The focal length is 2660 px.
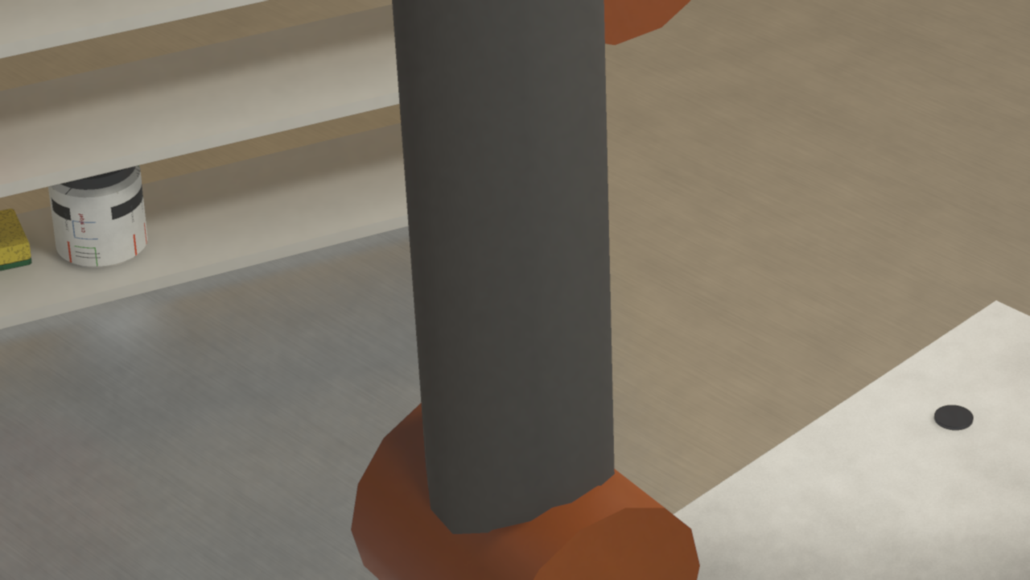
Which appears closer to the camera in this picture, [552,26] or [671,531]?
[552,26]

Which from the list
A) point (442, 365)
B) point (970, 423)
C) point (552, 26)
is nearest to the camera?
point (552, 26)

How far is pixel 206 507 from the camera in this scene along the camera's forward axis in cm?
227.3

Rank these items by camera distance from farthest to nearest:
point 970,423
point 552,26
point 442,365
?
point 970,423
point 442,365
point 552,26

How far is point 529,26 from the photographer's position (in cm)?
74.9

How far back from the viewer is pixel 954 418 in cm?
124.2

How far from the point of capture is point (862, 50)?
2945 mm

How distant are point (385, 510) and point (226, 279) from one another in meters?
1.709

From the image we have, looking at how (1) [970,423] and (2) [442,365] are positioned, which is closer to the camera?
(2) [442,365]

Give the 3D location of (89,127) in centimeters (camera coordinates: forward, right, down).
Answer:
(251.7, -40.3, -15.4)

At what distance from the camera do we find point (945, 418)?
124.2 cm

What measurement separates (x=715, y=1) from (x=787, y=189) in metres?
0.423

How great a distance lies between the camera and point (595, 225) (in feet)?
2.631

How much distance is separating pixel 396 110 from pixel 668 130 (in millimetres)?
293

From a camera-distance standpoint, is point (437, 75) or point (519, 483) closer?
point (437, 75)

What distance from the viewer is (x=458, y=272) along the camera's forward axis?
2.621 feet

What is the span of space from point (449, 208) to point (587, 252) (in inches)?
1.84

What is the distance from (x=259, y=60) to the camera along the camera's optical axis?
2625mm

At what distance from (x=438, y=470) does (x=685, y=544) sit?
87mm

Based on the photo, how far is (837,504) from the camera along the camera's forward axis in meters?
1.192

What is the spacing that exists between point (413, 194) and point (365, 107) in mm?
1769

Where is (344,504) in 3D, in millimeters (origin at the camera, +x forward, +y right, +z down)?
(2273, -146, 184)

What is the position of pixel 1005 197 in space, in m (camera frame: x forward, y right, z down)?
(2.678, 0.495, -0.093)
